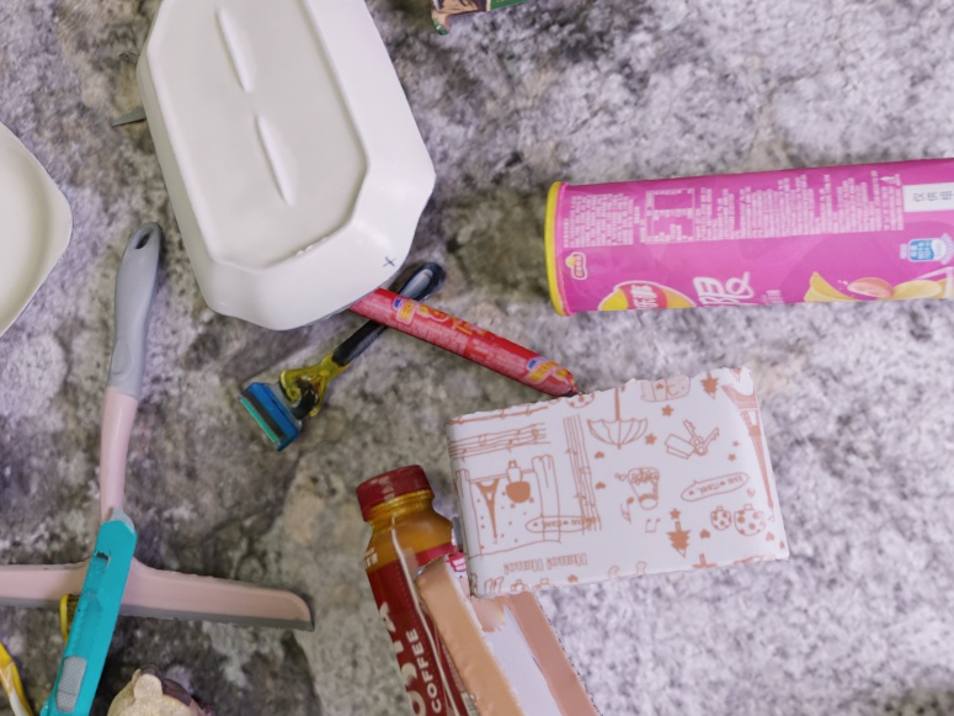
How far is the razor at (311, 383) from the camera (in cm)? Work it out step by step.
Edges: (251, 417), (445, 271)
Physical span parallel to the image plane ≈ 14.2 cm
Span in pixels = sqrt((445 - 251)^2 + (417 - 271)^2) = 243 px
Focal length ≈ 1130 px
Depth = focal length * physical span / span in pixels = 1130 * 14.2 / 243 = 66.0 cm
